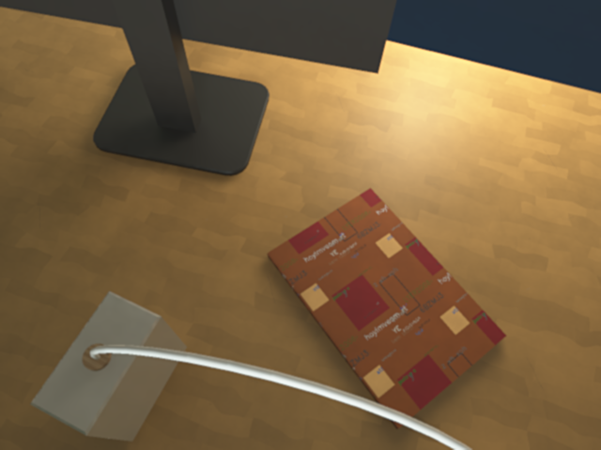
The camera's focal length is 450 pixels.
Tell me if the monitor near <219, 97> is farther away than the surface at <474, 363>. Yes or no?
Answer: yes
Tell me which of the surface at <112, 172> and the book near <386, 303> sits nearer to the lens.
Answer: the book near <386, 303>
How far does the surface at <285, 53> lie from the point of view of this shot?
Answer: about 20.0 inches
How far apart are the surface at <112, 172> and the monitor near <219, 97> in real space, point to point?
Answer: about 7.4 inches
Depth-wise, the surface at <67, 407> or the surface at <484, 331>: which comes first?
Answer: the surface at <67, 407>
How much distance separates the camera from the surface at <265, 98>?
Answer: about 26.0 inches
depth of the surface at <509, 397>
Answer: about 19.3 inches
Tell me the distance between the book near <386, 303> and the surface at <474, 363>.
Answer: about 4.5 inches
